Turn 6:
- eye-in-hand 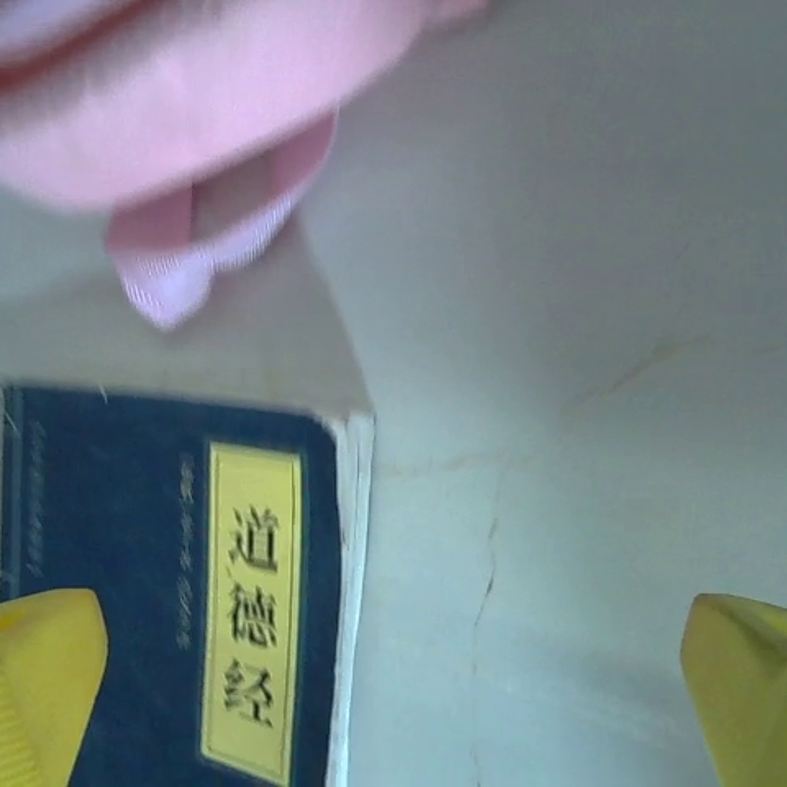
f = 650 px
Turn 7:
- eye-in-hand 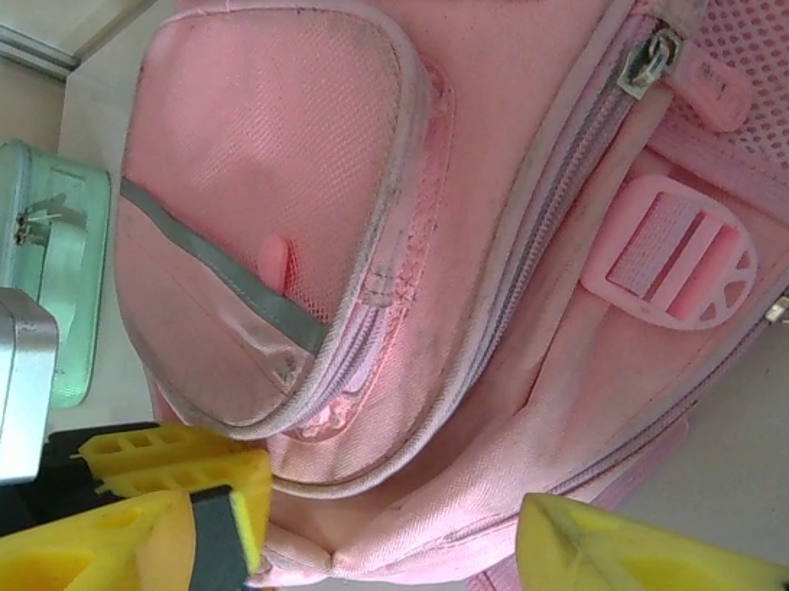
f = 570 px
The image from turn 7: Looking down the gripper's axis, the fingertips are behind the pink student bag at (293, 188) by 11 cm.
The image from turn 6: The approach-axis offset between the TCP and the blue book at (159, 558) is 8 cm.
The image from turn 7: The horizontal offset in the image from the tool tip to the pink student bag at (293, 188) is 2 cm to the left.
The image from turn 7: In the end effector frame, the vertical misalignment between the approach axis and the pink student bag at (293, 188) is 3 cm up.
